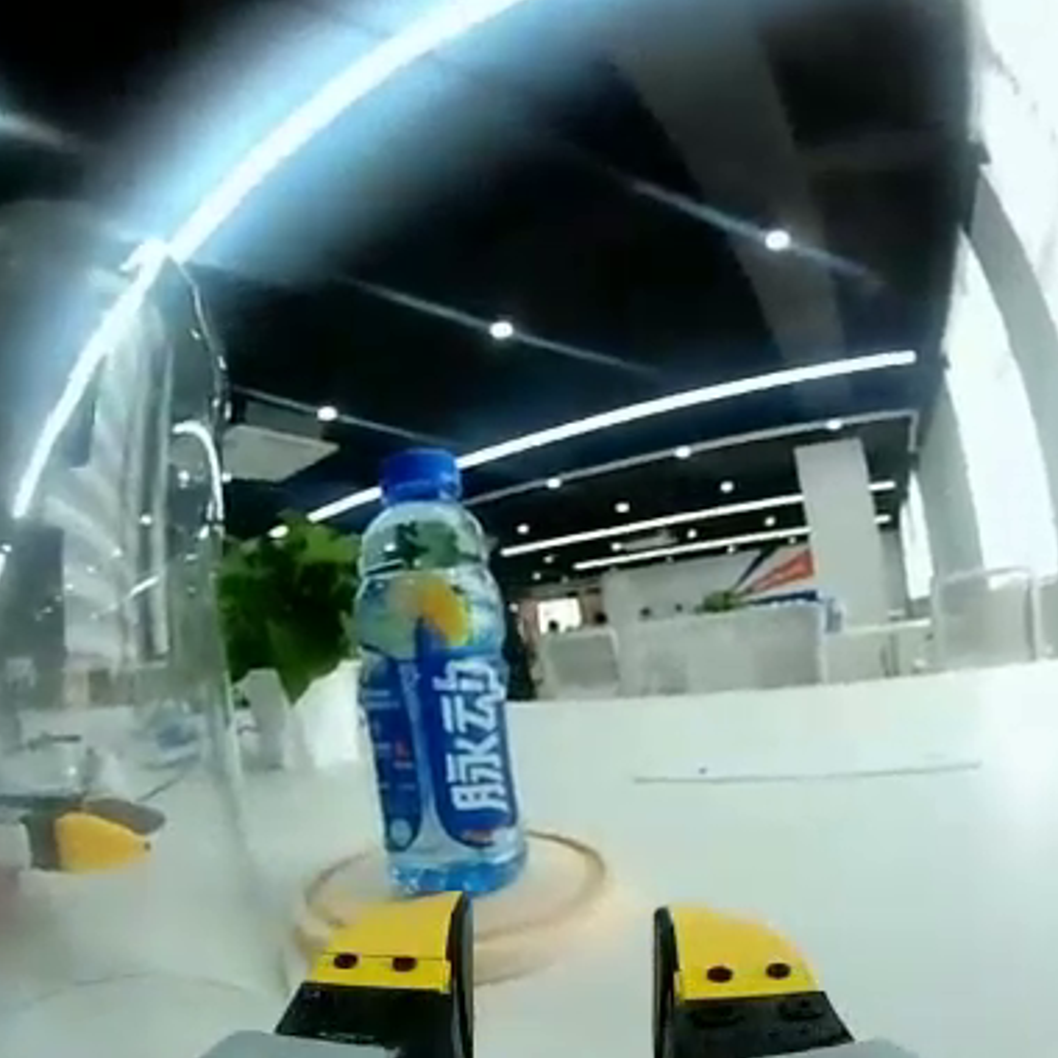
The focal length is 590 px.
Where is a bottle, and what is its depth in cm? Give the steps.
Location: (424, 602)
Edge pixels: (361, 679), (506, 665)
Size in the image = sqrt((506 - 361)^2 + (679 - 665)^2) = 146 px
Actual size: about 6.5 cm
Distance = focal length * actual size / size in the image = 590 * 6.5 / 146 = 26.3 cm
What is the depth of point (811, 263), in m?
2.712
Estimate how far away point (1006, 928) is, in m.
0.151
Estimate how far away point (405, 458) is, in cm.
26.4
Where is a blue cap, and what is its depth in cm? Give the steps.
Location: (419, 474)
Edge pixels: (381, 477), (457, 473)
Size in the image = sqrt((457 - 381)^2 + (477 - 473)^2) = 76 px
Actual size: about 3.6 cm
Distance = focal length * actual size / size in the image = 590 * 3.6 / 76 = 27.9 cm
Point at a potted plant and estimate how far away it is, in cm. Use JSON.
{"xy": [282, 586], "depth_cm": 61.0}
